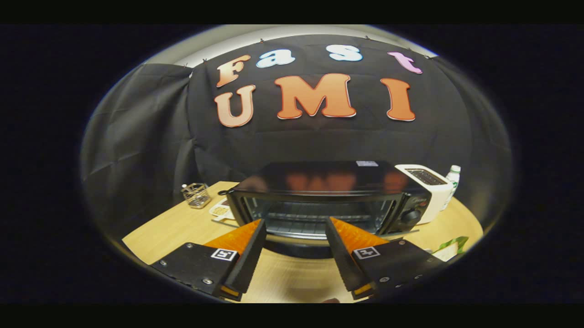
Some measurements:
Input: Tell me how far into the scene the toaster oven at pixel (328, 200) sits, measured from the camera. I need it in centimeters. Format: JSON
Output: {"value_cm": 22.6}
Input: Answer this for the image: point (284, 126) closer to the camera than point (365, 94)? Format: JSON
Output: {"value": false}
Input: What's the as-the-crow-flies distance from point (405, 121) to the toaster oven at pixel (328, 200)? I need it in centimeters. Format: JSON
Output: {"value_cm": 56.9}
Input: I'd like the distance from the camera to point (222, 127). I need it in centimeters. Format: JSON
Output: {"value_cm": 77.0}
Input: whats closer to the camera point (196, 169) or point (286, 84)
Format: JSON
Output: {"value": "point (286, 84)"}
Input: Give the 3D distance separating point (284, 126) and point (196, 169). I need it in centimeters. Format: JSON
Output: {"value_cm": 88.6}
